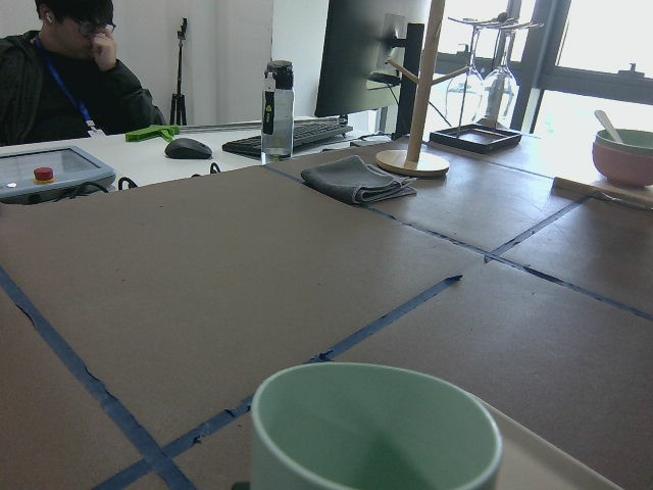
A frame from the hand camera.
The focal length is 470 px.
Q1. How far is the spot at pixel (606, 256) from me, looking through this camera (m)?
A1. 0.541

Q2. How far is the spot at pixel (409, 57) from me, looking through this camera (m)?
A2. 1.162

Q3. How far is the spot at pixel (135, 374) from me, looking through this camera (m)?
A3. 0.307

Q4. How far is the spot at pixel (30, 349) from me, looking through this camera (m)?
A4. 0.319

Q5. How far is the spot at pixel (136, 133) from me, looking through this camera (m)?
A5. 1.260

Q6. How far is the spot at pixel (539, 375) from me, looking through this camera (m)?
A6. 0.339

